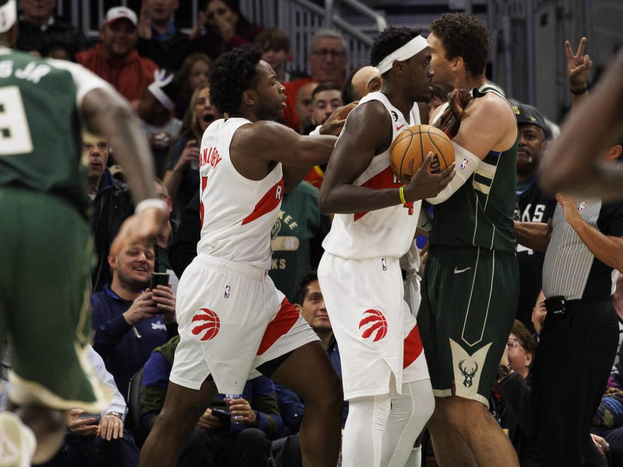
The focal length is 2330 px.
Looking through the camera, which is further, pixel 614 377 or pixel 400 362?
pixel 614 377

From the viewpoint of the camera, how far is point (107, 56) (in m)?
21.5

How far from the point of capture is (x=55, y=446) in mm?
8754

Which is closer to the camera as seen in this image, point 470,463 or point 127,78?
point 470,463

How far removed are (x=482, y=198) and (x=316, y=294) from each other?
141 inches

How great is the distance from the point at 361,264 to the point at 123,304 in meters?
4.40

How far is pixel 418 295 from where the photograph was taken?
512 inches

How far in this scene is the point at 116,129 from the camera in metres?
8.10

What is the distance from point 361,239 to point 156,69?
9860 mm

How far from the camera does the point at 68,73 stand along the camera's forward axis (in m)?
8.33

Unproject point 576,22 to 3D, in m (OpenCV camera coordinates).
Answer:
(2.62, -2.08, 22.94)

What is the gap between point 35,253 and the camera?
26.1 ft

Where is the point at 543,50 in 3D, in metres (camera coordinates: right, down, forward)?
(2.30, -1.82, 23.06)

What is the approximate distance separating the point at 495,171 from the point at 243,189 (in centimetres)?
133

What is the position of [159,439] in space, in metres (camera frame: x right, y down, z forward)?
(-0.79, 1.07, 12.10)

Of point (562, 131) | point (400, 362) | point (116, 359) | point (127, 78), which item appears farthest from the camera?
point (127, 78)

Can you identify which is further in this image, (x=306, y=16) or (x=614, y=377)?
(x=306, y=16)

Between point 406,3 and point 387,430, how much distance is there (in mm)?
16903

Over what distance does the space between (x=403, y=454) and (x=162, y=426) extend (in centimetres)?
130

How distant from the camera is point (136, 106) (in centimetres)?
2051

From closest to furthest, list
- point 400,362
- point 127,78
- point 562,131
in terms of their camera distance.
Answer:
point 562,131 < point 400,362 < point 127,78

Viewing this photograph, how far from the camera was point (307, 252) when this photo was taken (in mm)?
16785

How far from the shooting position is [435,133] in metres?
11.5
